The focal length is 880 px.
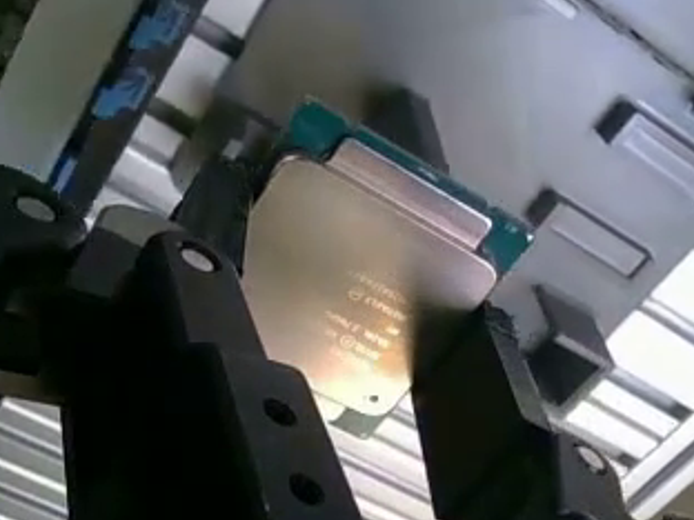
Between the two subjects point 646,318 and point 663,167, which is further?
point 646,318

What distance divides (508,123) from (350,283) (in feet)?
0.806

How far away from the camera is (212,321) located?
96mm

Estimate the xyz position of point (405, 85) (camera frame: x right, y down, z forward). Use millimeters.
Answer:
(24, -71, 362)

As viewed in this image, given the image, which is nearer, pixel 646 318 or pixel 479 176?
pixel 479 176

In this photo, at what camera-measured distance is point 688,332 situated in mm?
437

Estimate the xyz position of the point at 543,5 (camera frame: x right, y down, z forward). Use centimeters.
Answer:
(7.6, -9.9, 34.9)

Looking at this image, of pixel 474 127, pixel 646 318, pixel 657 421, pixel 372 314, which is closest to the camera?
pixel 372 314

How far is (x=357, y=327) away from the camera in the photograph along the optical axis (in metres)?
0.147

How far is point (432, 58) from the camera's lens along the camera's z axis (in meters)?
0.357

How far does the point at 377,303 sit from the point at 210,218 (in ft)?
0.108

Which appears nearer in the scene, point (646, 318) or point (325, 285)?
point (325, 285)

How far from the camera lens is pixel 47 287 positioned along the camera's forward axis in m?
0.101

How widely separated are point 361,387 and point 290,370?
6.2 centimetres

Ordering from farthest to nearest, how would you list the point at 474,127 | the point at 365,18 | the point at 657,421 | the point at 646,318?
the point at 657,421
the point at 646,318
the point at 474,127
the point at 365,18

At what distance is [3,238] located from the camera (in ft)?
0.316

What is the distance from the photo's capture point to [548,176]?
0.384 meters

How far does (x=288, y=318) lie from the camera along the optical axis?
0.476 ft

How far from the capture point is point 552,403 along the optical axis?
40.3 cm

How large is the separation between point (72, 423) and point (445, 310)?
6.9cm

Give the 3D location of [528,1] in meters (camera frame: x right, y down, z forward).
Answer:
(0.070, -0.100, 0.348)

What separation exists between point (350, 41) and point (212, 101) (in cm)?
6.2

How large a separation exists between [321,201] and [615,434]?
1.236ft
